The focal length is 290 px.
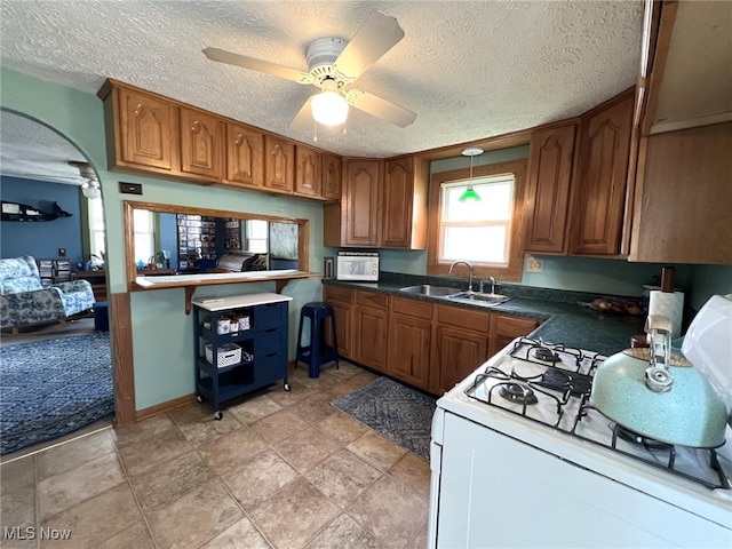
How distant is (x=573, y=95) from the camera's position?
1.74 metres

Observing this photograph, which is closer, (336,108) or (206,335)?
(336,108)

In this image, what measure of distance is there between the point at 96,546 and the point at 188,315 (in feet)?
4.82

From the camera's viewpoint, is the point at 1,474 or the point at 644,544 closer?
the point at 644,544

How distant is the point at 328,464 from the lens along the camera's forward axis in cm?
183

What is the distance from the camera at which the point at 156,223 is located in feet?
7.48

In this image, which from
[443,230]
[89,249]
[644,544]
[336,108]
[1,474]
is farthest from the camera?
[89,249]

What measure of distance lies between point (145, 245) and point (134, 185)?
16.8 inches

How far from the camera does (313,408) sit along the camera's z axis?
243 cm

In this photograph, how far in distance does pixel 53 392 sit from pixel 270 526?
8.26ft

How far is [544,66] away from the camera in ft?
4.85

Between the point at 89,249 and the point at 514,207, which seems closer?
the point at 514,207

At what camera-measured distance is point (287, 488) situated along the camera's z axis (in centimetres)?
164

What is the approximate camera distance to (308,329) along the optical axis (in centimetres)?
337

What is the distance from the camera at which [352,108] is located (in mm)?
1988

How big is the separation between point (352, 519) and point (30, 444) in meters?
2.17

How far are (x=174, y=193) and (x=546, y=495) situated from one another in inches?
108

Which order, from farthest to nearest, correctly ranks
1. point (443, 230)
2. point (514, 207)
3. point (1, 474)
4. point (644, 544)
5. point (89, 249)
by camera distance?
point (89, 249) > point (443, 230) > point (514, 207) > point (1, 474) > point (644, 544)

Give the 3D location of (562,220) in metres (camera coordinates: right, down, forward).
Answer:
(1.41, -0.39, 2.12)

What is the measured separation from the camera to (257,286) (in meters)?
2.95

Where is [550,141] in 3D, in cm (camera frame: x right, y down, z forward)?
(135, -97, 215)

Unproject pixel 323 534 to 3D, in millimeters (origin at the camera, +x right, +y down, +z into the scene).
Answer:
(-203, 1229, 1391)

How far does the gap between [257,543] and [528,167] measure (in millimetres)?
2860
